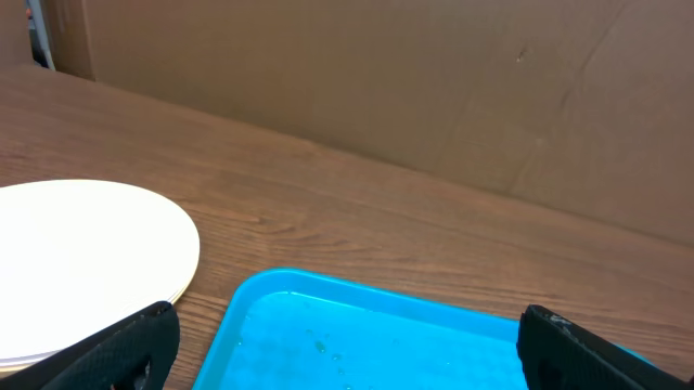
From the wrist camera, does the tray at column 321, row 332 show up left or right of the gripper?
Left, that's it.

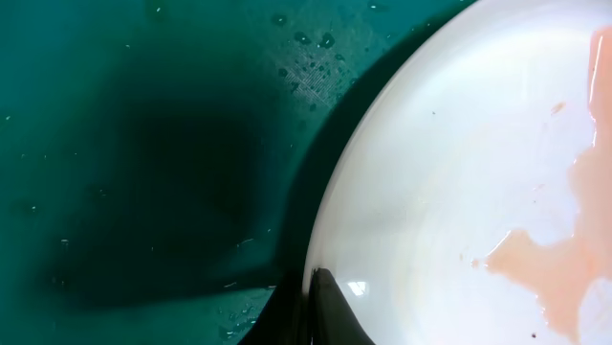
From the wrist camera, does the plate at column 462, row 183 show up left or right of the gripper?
Right, that's it.

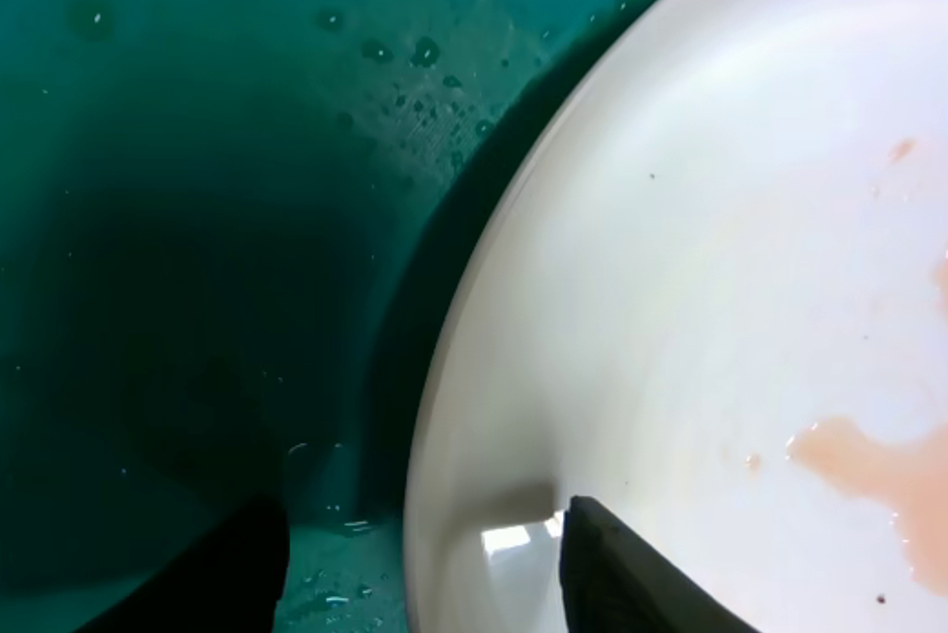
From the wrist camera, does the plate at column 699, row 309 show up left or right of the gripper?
Right, that's it.

